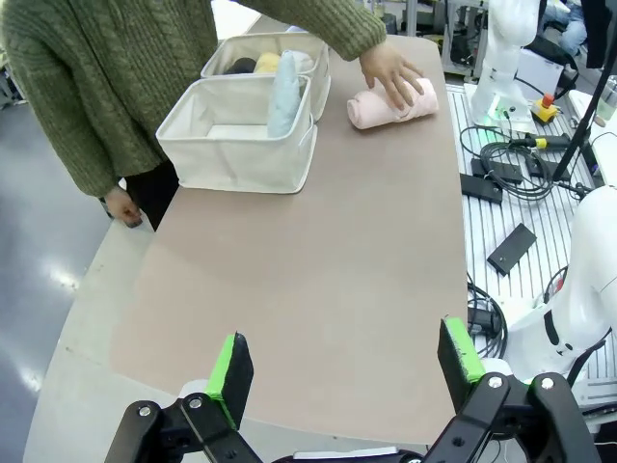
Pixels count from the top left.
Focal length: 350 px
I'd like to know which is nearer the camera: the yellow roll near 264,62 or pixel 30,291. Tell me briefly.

The yellow roll near 264,62, it seems.

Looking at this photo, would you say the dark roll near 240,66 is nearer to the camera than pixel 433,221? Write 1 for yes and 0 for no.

0

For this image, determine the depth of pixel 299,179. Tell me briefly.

Roughly 68.3 cm from the viewpoint.

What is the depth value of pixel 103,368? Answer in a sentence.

The depth is 136.4 cm.

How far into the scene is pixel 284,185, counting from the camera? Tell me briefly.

Around 67.0 cm.

